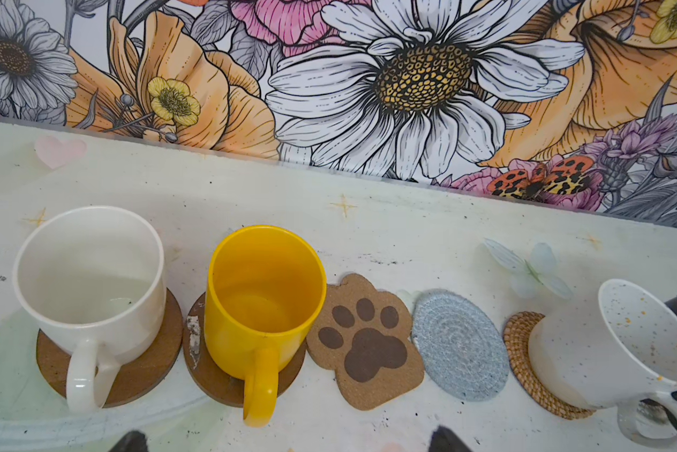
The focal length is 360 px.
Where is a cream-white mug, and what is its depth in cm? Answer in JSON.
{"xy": [611, 350], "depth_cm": 29.3}
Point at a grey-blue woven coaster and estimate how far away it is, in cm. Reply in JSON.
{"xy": [454, 335], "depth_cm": 37.5}
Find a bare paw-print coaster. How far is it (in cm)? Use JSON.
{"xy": [358, 340], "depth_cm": 34.8}
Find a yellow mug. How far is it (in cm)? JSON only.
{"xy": [265, 277], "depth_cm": 30.8}
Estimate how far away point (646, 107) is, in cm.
44.6
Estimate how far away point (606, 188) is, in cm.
55.8
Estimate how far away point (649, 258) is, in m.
0.525
